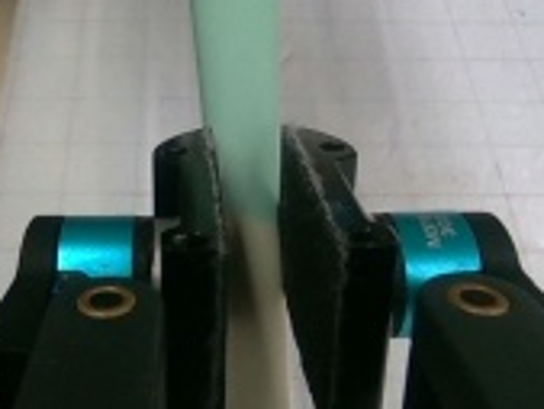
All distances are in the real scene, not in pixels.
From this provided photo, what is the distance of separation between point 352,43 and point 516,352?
8.36 inches

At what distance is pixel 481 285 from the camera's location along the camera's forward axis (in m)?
0.07

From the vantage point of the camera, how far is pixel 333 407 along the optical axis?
83 mm

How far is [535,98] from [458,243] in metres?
0.19

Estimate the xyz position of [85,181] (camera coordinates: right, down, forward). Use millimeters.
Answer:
(-61, -7, 221)

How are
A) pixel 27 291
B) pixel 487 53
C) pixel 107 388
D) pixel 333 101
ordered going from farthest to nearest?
pixel 487 53 → pixel 333 101 → pixel 27 291 → pixel 107 388

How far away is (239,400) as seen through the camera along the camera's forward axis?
0.320 ft

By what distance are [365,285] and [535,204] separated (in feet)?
0.56

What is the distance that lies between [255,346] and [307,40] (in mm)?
184

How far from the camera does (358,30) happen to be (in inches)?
10.59

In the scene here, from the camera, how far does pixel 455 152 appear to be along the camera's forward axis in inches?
9.51

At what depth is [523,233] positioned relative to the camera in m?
0.23

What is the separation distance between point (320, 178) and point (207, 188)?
15 mm

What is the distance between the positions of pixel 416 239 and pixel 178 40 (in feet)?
0.64

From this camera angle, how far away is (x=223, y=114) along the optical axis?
10.0 centimetres

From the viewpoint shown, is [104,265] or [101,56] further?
[101,56]

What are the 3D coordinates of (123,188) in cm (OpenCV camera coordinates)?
(-4.8, -0.5, 22.1)

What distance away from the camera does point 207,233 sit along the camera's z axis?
0.258 ft

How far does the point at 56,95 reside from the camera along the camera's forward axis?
0.24 metres

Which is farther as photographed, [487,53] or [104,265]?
[487,53]

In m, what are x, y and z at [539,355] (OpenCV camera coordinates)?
(0.023, 0.013, 0.065)

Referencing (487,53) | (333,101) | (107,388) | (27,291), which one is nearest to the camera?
(107,388)

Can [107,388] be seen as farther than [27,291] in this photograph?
No
